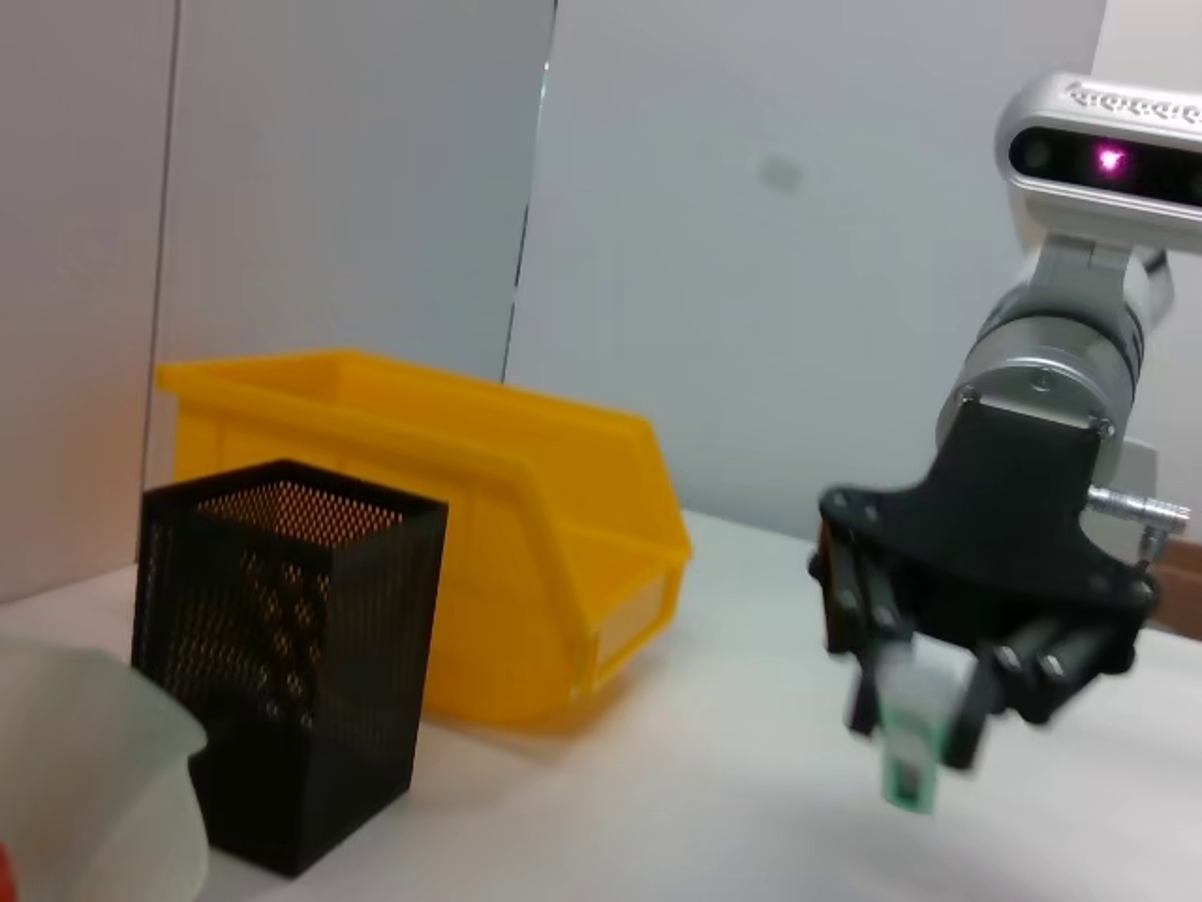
the pen holder breadth = 0.10 metres.
length of the pen holder = 0.14 metres.
